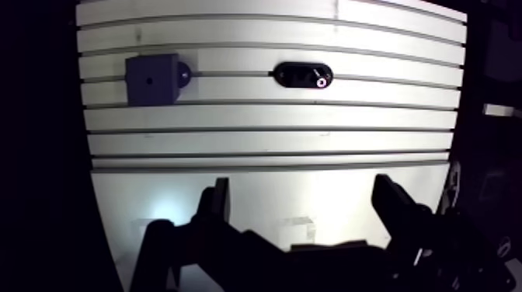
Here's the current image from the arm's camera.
With the gripper opened to 10 centimetres, will the holder fit between the fingers?
(A) No
(B) Yes
B

how far apart the block @ (151,78) and the bolt @ (320,81)
(A) 96.4 centimetres
(B) 64.0 centimetres
(C) 42.4 centimetres
(D) 28.1 centimetres
D

Tell me how far into the scene the bolt sits, measured from the camera.
(A) 215.7 centimetres
(B) 104.0 centimetres
(C) 24.1 centimetres
(D) 50.1 centimetres
D

